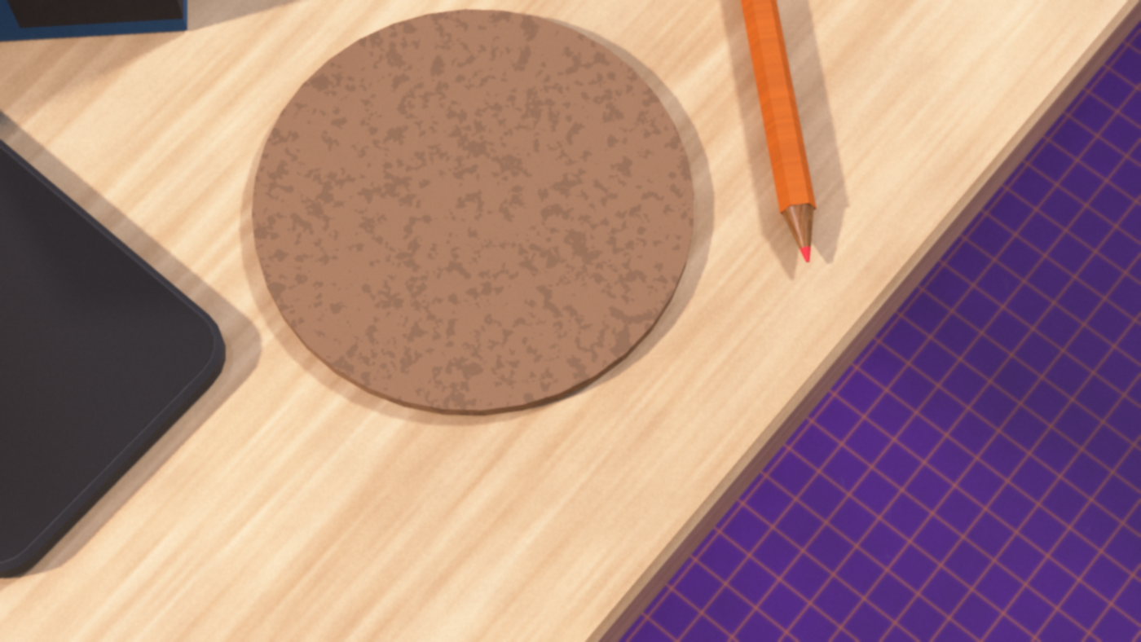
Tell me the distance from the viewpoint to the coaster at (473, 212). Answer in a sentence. It's 19.7 inches away.
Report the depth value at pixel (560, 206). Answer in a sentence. That's 19.7 inches.
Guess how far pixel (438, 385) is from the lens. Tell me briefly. 19.0 inches from the camera.
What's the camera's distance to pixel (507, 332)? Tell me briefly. Depth: 19.2 inches.
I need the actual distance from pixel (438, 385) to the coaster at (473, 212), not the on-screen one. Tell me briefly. Roughly 1.7 inches in a straight line.
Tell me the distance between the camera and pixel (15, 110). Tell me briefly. Approximately 20.2 inches.
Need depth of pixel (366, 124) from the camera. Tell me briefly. Somewhere near 20.0 inches.
